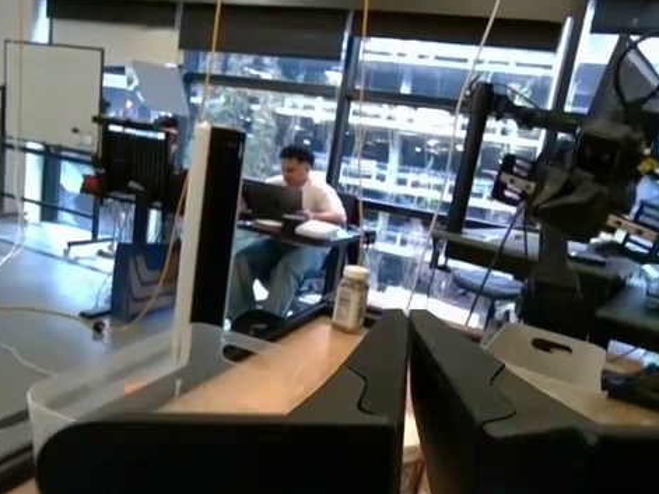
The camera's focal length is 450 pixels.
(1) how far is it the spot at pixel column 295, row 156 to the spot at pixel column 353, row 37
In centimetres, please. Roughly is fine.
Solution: Around 126 cm, point to point.
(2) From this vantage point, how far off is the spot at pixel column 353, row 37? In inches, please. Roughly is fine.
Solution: I'd estimate 132 in.
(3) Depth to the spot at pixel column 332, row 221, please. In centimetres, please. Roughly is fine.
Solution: Roughly 265 cm from the viewpoint.
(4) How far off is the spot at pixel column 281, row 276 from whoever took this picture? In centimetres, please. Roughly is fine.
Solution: It's roughly 285 cm from the lens.
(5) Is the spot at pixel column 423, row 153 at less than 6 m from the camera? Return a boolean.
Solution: true
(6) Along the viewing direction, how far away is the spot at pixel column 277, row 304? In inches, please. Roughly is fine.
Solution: Roughly 112 in from the viewpoint.
